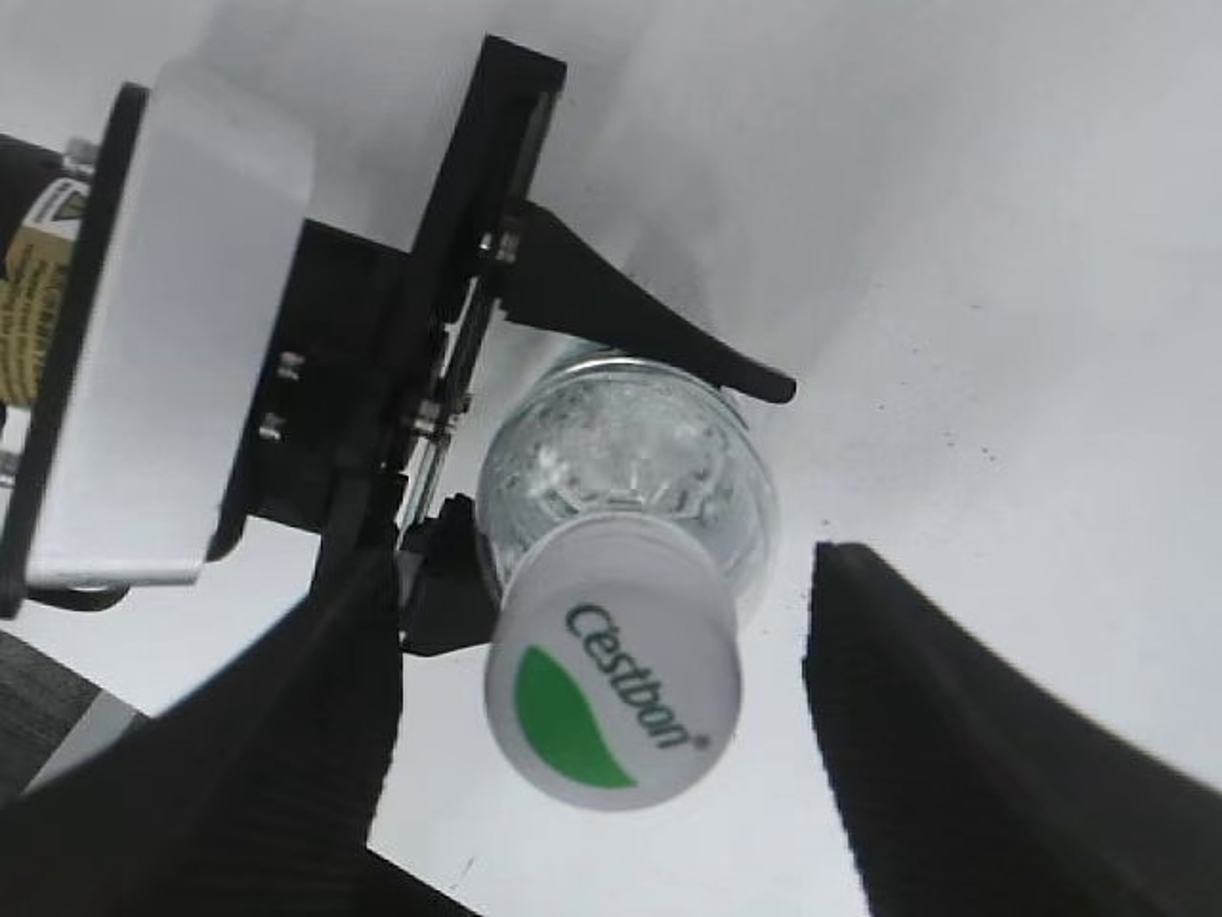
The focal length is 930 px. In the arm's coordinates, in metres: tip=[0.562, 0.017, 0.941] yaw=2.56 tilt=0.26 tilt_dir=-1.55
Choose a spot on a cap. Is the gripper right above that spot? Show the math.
Cap: at (613, 688)
Going straight down, the gripper lands at: (606, 620)
Gap right in the image ≈ 0.002 m
Gap up in the image ≈ -0.007 m
Image right, in the arm's axes = (cos(yaw), sin(yaw)) = (cos(2.56), sin(2.56)) = (-0.836, 0.549)
Image up, in the arm's axes = (-sin(yaw), cos(yaw)) = (-0.549, -0.836)
Move = gap right × image right + gap up × image up = 0.002 × (-0.836, 0.549) + (-0.007) × (-0.549, -0.836) = (0.002, 0.007) m
New position = tip + move = (0.562, 0.017) + (0.002, 0.007) = (0.564, 0.024) m
Length of the move = √(0.002² + 0.007²) = 0.007 m
Lined up (within 0.02 m)? 0.007 < 0.02, so yes
